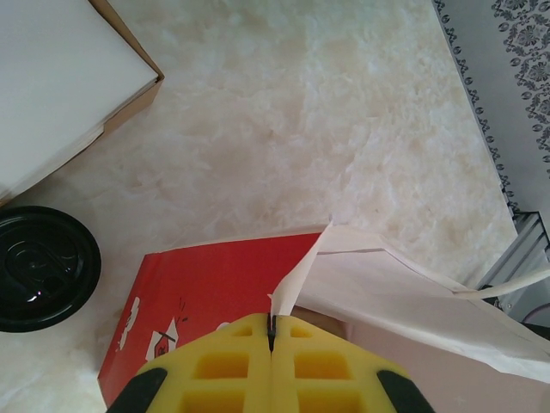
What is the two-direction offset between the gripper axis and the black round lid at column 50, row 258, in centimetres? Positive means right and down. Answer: (-16.9, 7.4)
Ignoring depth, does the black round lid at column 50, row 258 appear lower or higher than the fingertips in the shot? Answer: higher
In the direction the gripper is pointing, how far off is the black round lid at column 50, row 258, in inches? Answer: 5.6
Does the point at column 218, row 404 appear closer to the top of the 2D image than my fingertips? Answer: no
